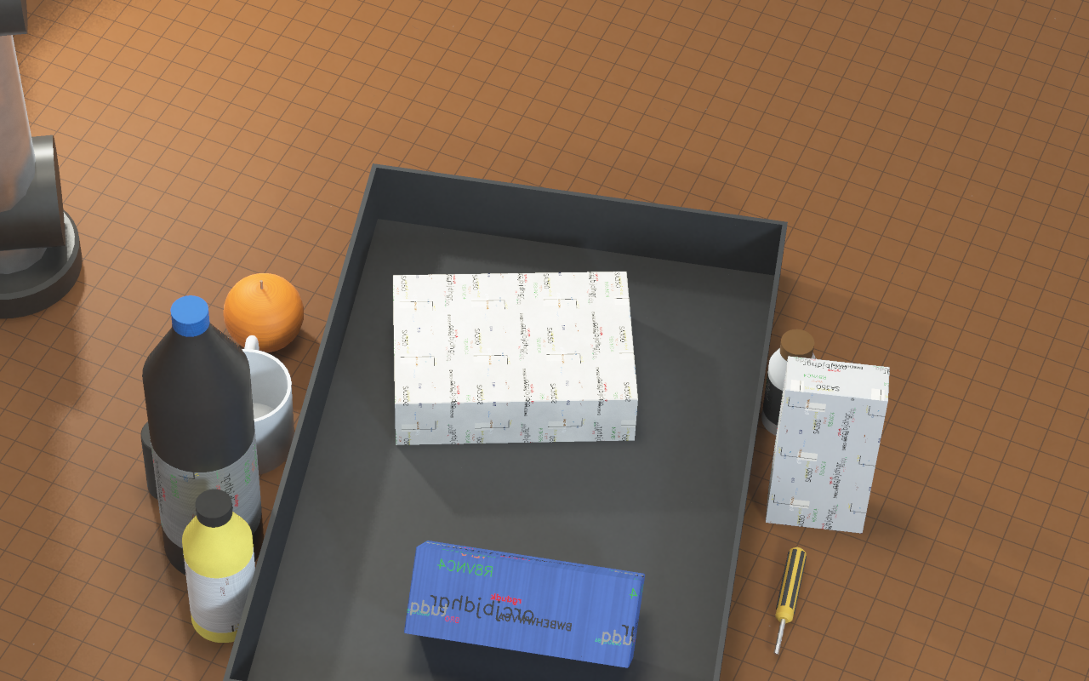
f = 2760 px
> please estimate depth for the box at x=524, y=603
~7.6ft
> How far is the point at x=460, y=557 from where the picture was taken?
~7.6ft
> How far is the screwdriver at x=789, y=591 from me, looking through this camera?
~7.9ft
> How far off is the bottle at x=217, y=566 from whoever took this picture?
~7.5ft
